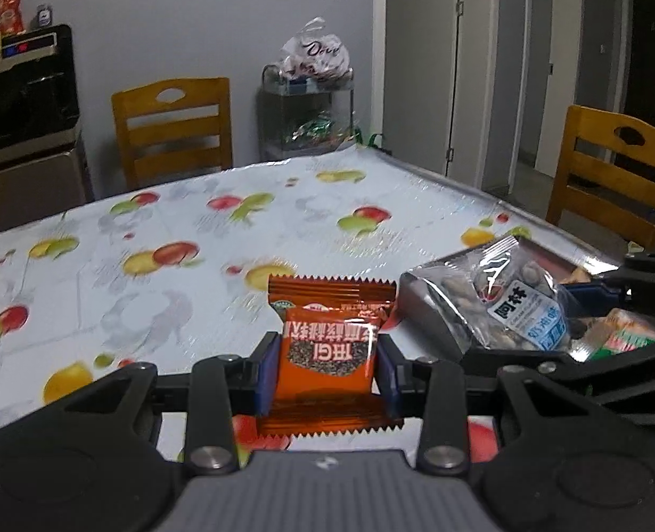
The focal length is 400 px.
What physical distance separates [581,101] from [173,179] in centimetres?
333.0

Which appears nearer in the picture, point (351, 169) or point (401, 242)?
point (401, 242)

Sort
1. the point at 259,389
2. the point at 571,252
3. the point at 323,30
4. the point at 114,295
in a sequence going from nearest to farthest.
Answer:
the point at 259,389, the point at 114,295, the point at 571,252, the point at 323,30

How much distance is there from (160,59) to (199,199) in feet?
3.214

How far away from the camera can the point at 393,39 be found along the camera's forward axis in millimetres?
2512

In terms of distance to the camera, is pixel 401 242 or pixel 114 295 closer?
pixel 114 295

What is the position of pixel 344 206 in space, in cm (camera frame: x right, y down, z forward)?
(2.6, -9.0, 59.6)

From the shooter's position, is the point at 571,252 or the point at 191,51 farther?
the point at 191,51

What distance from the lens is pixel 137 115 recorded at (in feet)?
3.864

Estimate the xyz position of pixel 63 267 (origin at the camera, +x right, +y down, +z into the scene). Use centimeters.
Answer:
(-35.2, 0.6, 44.3)

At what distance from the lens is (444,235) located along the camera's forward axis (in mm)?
518

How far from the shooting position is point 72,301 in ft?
1.262

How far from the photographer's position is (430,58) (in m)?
2.363

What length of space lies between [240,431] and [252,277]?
204mm

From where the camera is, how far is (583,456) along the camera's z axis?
0.052 metres

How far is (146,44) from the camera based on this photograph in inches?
46.12

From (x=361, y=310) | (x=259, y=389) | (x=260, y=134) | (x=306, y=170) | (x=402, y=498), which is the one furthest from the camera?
(x=260, y=134)

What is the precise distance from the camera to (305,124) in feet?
5.038

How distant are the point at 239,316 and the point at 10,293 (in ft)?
1.066

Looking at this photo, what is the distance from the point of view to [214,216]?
567 mm

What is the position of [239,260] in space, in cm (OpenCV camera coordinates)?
(-10.5, -0.6, 46.7)

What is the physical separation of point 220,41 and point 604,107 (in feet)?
12.014
